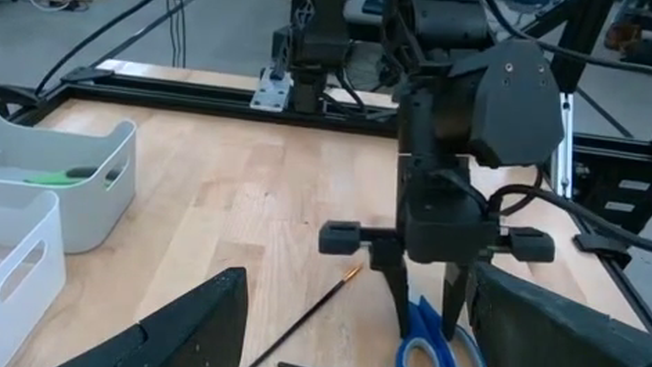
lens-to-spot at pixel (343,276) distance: 0.433 metres
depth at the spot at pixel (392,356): 0.362 metres
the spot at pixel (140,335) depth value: 0.068 metres
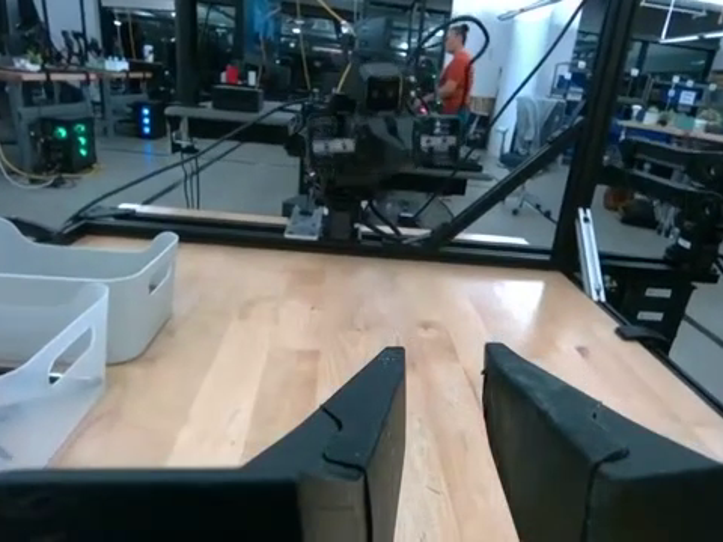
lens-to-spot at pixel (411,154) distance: 0.571 metres
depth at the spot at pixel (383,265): 0.733 metres
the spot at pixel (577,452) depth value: 0.060 metres
